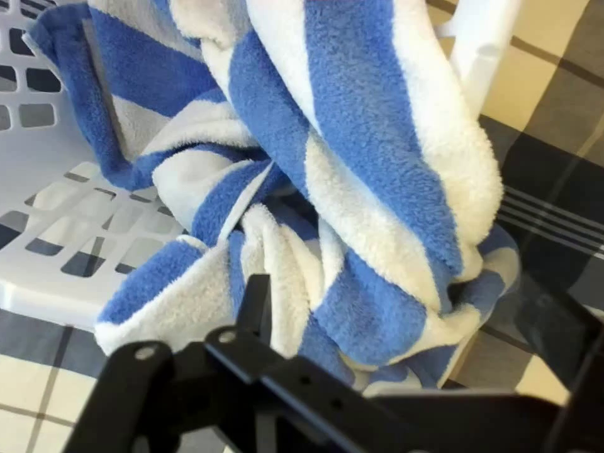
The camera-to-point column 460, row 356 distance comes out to 22.5 in.
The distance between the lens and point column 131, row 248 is 14.7 in.
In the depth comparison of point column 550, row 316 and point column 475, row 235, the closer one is point column 550, row 316.
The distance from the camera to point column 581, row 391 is 3.4 in.
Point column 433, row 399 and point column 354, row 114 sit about 8.5 in from each other.
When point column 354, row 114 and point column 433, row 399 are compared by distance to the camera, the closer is point column 433, row 399.
